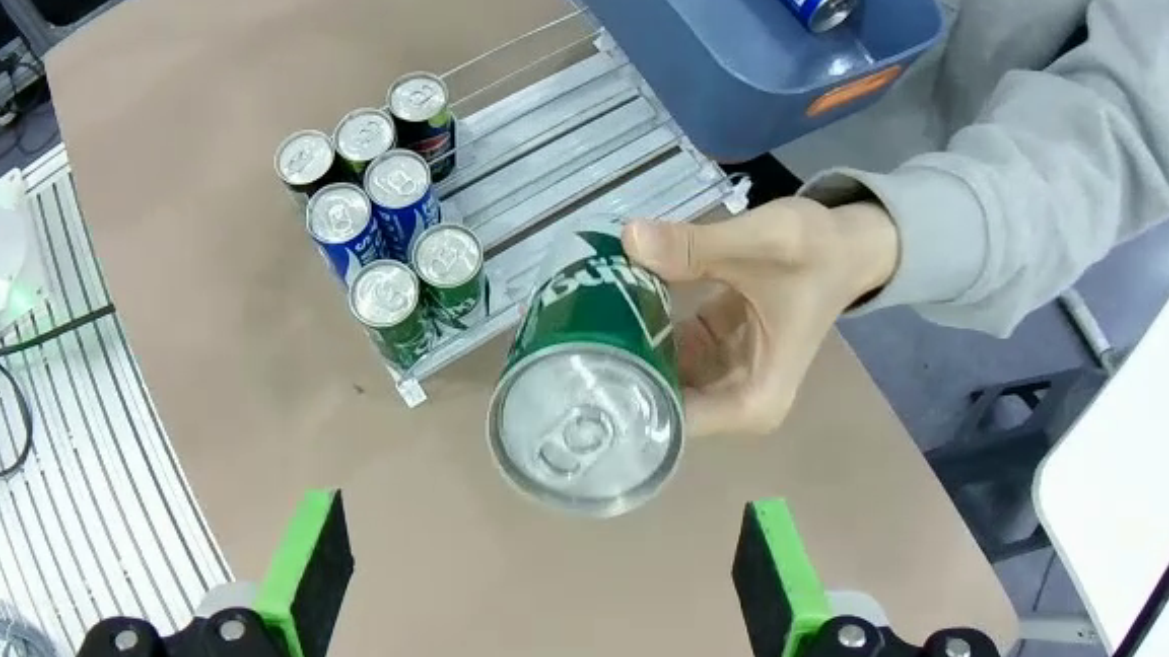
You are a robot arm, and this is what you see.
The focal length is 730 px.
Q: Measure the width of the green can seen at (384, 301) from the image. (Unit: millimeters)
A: 45 millimeters
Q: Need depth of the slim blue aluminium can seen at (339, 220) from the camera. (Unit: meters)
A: 0.537 meters
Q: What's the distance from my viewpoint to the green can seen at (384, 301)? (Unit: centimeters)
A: 52.0 centimeters
